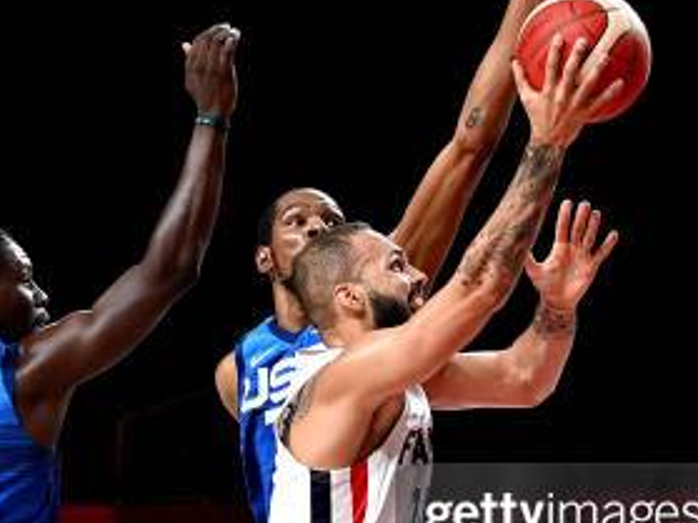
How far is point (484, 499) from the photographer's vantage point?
18897mm

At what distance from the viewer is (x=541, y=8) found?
16.8 ft

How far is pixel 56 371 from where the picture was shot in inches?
188

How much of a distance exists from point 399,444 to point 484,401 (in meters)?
0.80

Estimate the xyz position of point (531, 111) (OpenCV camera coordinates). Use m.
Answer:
(0.35, -0.29, 4.58)

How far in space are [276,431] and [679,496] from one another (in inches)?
552

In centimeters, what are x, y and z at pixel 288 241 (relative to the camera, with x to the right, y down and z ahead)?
(-14, -5, 548)

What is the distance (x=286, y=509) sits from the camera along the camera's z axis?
4821 mm

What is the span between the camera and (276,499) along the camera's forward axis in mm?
4871

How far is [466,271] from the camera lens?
4.41 meters

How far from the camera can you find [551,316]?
5342mm

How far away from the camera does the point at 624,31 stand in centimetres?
496

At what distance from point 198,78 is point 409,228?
38.4 inches

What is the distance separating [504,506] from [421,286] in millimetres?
14007

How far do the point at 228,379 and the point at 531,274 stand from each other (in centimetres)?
85

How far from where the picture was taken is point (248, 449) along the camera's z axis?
532 cm

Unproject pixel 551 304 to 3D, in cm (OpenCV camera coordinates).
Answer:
(46, 10, 531)

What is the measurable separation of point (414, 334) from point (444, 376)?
1.06 meters
